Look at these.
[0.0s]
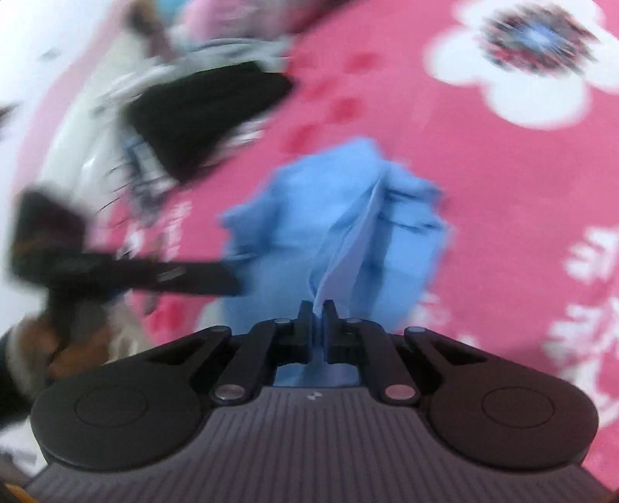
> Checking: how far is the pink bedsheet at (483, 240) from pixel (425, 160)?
9.0 centimetres.
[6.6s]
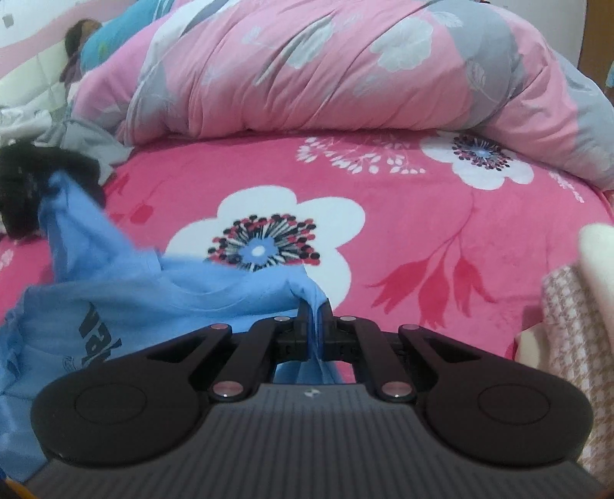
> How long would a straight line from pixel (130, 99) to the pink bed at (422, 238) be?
63.4 centimetres.
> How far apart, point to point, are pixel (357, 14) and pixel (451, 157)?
30.0 centimetres.
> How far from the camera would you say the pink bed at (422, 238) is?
32.7 centimetres.
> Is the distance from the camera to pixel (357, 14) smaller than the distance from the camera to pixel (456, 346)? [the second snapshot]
No.
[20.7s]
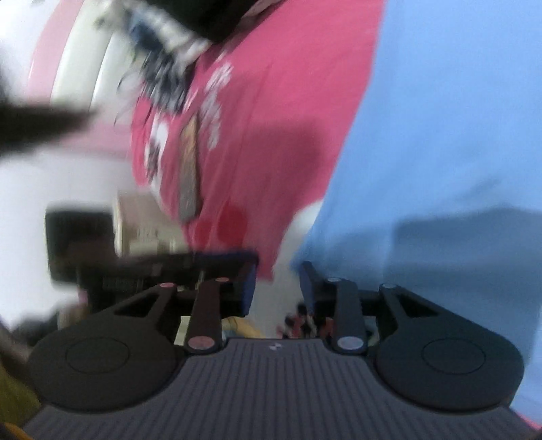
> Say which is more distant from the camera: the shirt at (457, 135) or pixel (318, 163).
Pixel (318, 163).
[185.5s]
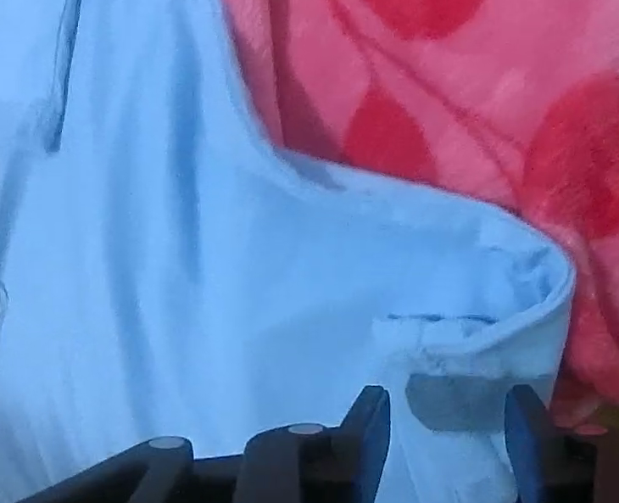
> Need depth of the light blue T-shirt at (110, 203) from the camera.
25.2 centimetres.
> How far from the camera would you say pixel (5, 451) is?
35.4 centimetres.
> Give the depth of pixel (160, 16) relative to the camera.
22.5 centimetres.
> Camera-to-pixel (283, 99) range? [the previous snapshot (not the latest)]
22.4 centimetres.
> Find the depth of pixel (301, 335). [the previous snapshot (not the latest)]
17.9 centimetres.
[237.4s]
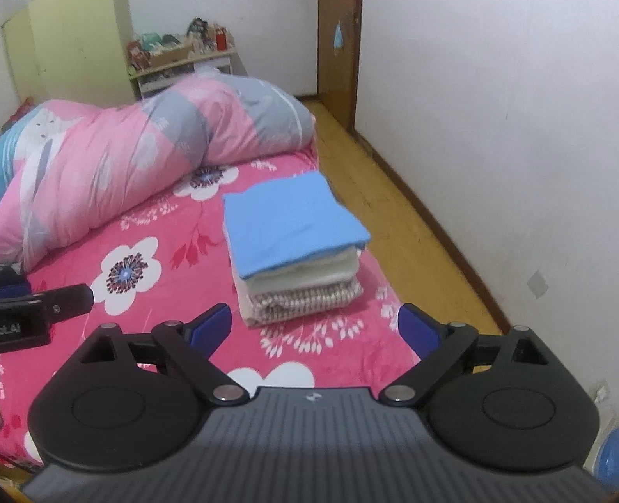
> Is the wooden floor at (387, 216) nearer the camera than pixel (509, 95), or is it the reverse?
Pixel (509, 95).
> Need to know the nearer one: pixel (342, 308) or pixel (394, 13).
Pixel (342, 308).
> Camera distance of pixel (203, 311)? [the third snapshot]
7.1 centimetres.
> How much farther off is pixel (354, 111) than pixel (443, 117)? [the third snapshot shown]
5.0 centimetres.
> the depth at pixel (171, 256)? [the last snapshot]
71.3 centimetres.
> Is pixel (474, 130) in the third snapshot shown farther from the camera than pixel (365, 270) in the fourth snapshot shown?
No.
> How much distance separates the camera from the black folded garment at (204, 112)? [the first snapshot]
43.2 centimetres.
